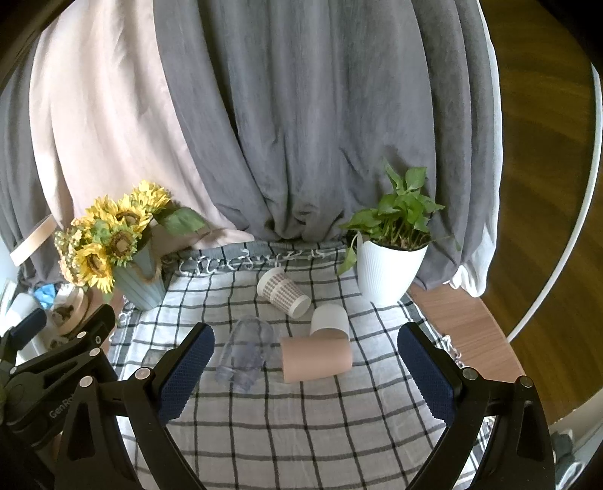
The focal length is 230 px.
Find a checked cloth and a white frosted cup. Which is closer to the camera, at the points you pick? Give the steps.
Checked cloth: pixel (363, 427), depth: about 26.5 cm
White frosted cup: pixel (329, 319), depth: about 38.3 cm
Depths: 26.5 < 38.3
Answer: checked cloth
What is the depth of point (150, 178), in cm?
40.4
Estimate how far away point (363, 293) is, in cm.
47.9
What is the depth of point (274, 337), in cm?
40.6
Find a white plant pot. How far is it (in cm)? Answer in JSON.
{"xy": [386, 271], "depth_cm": 39.0}
